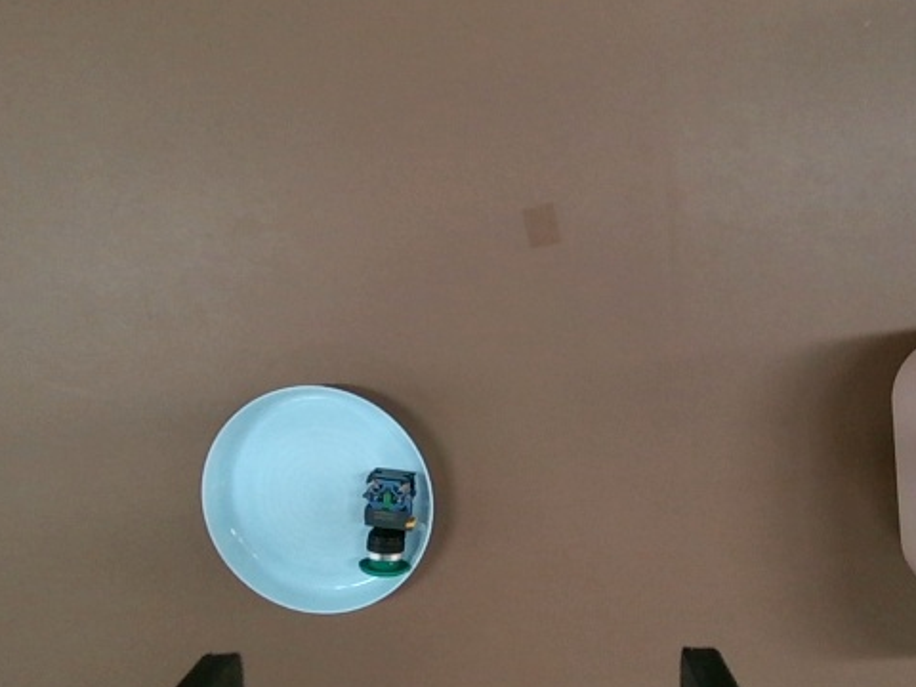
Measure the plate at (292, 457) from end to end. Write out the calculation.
True size ~ 18.2 cm
Edges: (317, 386), (317, 613)
Size in the image = 613 - 386 = 227 px
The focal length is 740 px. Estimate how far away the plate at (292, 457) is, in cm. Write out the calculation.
Distance = focal length * true size / size in the image = 740 * 18.2 / 227 = 59.3 cm
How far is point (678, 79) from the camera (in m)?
0.523
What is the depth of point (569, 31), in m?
0.523
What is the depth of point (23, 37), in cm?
55.3
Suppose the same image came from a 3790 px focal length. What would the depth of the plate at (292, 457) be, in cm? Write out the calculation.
Distance = focal length * true size / size in the image = 3790 * 18.2 / 227 = 303.9 cm
